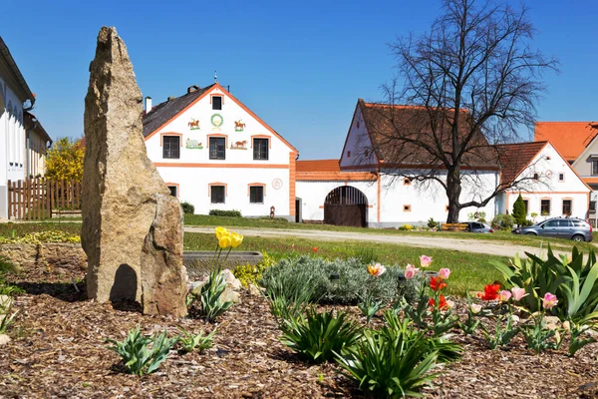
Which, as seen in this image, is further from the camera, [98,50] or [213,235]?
[213,235]

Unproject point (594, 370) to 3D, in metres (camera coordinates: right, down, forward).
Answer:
(2.36, 1.37, 5.28)

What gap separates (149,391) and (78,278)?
425cm

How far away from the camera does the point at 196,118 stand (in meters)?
40.5

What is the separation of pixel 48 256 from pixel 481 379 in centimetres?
596

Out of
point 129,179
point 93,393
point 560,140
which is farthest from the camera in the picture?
point 560,140

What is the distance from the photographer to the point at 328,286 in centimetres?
721

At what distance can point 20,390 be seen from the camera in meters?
4.12

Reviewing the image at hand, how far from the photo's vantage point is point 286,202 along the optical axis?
42219mm

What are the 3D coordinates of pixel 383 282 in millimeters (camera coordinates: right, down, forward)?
(951, 939, 7457)

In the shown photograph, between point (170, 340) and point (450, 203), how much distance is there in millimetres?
34978

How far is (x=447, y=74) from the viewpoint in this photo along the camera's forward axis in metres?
34.9

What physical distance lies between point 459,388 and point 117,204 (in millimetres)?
3678

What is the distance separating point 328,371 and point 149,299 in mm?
1967

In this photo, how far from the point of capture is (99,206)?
6441 mm

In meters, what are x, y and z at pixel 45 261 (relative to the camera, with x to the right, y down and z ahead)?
(-3.28, 0.81, 8.55)

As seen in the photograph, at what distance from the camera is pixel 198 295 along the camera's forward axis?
6.41 metres

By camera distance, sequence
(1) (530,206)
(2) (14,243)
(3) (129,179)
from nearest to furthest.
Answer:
(3) (129,179) → (2) (14,243) → (1) (530,206)

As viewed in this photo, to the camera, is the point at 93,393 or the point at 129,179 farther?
the point at 129,179

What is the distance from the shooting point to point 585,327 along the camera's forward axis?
246 inches

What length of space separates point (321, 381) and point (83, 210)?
3528 mm

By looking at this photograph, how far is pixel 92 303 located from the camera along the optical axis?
20.7 ft

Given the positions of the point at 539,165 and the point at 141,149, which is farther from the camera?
the point at 539,165
